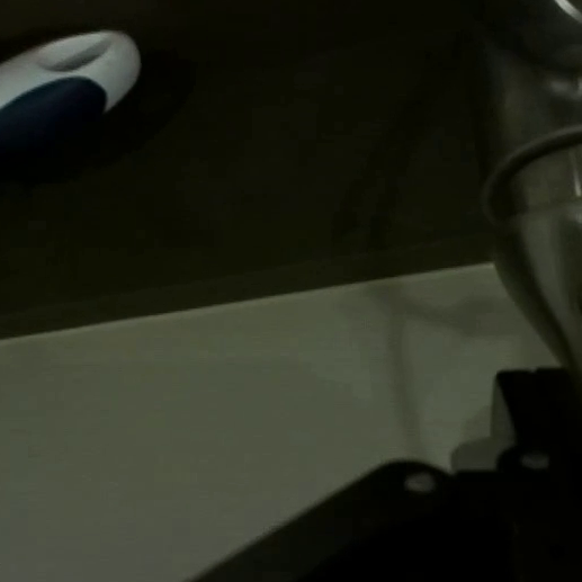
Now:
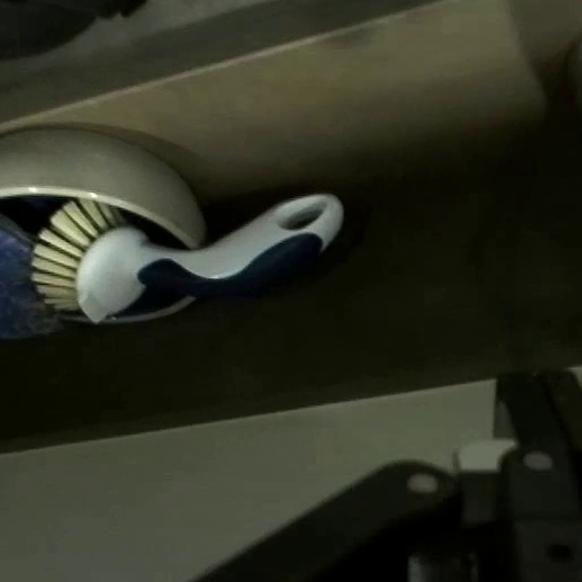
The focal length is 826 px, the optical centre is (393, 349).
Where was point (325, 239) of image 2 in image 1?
[112, 90]
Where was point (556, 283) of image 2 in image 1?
[423, 163]
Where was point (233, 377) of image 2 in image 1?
[9, 285]
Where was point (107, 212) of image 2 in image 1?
out of view
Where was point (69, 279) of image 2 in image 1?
out of view
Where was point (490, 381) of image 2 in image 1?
[335, 288]
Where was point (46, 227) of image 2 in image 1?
out of view
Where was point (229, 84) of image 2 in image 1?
out of view
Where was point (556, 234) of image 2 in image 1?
[425, 102]
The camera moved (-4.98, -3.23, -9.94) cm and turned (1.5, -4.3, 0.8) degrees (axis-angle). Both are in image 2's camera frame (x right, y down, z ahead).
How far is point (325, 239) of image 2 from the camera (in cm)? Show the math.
Match in image 1: (112, 90)
Lens distortion: small
Corrected for the turn = (112, 90) rotated by (-1.5, 4.3, -0.8) degrees = (178, 122)
Disparity in x = 178 - 325 = -147 px
Pixels from centre = 178 - 393 = -215 px
Depth = (focal length * move right - pixels from centre * move ahead) / disparity = (826 * (-4.98) - (-215) * (-9.94)) / (-147) = (-4113.48 - 2137.1) / (-147) = -6250.58 / (-147) = 42.5 cm
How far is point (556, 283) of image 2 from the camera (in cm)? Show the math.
Match in image 1: (423, 163)
Lens distortion: small
Corrected for the turn = (423, 163) rotated by (-1.5, 4.3, -0.8) degrees = (483, 184)
Disparity in y = 184 - 283 = -99 px
Pixels from centre = 184 - 349 = -165 px
Depth = (focal length * move down - pixels from centre * move ahead) / disparity = (826 * (-3.23) - (-165) * (-9.94)) / (-99) = (-2667.98 - 1640.1) / (-99) = -4308.08 / (-99) = 43.5 cm
